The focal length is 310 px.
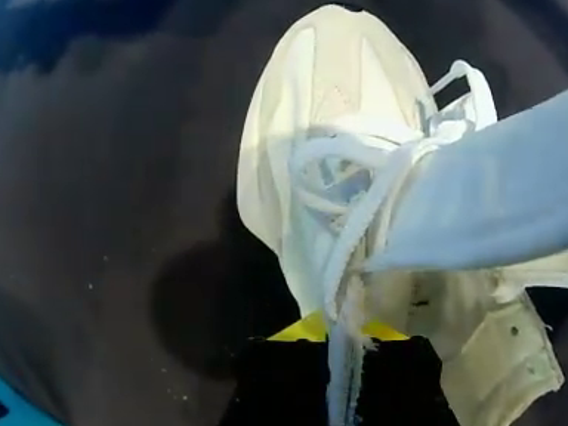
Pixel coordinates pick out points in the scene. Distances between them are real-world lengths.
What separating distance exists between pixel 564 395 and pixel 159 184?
1.489 feet

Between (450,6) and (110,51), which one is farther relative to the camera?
(110,51)

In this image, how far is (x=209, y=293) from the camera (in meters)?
0.224

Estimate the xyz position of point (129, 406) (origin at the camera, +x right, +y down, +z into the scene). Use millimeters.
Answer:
(-154, 181, 227)

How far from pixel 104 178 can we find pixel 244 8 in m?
0.189

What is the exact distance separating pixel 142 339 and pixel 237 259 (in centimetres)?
11.3

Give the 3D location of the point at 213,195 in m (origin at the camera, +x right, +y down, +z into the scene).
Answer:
(-0.052, -0.012, 0.227)

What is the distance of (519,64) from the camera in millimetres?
210

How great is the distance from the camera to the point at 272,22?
0.229 metres

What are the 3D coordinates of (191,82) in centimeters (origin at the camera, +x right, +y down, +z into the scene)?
(-7.9, -10.4, 23.2)

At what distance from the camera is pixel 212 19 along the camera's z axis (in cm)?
23.4

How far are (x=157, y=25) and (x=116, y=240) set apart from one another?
0.193 meters

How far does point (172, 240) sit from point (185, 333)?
0.238 ft

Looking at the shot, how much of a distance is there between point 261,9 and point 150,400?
1.165 ft

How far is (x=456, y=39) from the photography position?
0.216 meters

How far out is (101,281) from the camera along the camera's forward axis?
0.233m

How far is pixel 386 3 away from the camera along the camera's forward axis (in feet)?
0.729

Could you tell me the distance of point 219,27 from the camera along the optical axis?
0.233 metres

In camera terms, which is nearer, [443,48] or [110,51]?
[443,48]

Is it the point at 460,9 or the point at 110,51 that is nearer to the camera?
the point at 460,9

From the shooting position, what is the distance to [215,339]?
22.3cm
